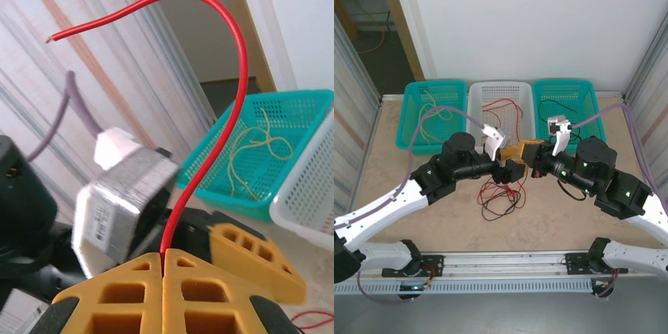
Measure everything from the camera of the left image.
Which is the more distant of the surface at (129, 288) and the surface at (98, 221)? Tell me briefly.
Farther: the surface at (98, 221)

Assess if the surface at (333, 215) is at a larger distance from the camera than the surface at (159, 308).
Yes.

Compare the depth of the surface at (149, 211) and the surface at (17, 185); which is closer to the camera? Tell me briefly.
The surface at (149, 211), by the look of it.

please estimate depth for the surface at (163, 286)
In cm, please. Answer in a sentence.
It's 6.8 cm away.

